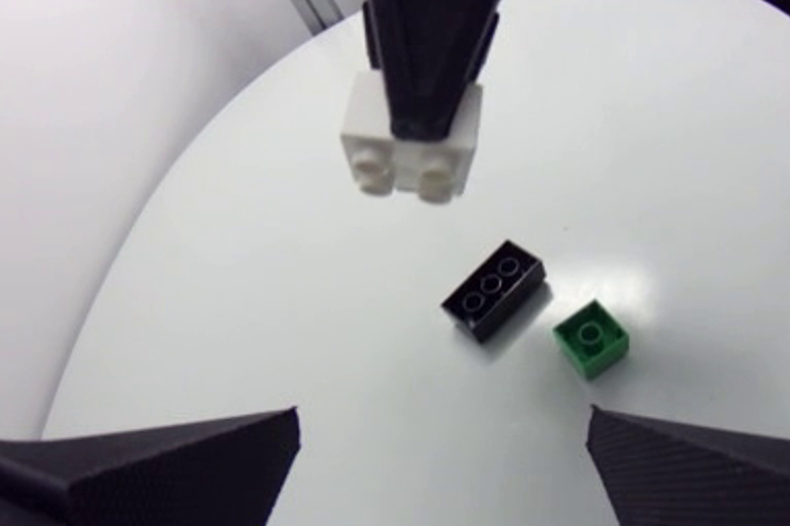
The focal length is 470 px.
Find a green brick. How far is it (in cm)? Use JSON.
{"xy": [593, 337], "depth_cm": 26.0}
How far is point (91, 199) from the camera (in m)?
0.58
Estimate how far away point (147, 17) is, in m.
0.62
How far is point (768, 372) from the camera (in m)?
0.21
